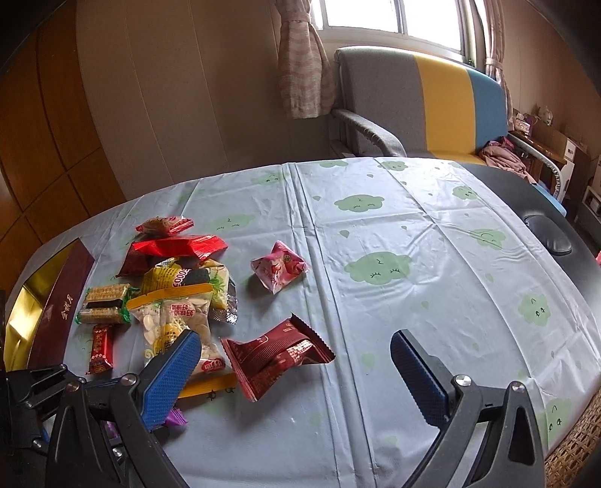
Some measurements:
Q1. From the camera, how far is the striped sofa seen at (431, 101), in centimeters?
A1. 76.5cm

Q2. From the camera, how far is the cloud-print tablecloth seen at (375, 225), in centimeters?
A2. 26.9cm

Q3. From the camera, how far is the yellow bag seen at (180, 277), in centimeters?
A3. 19.3cm

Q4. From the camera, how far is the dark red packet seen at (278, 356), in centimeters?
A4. 13.8cm

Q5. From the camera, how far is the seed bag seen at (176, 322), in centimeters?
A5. 15.6cm

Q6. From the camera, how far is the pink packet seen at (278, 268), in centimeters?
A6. 20.6cm

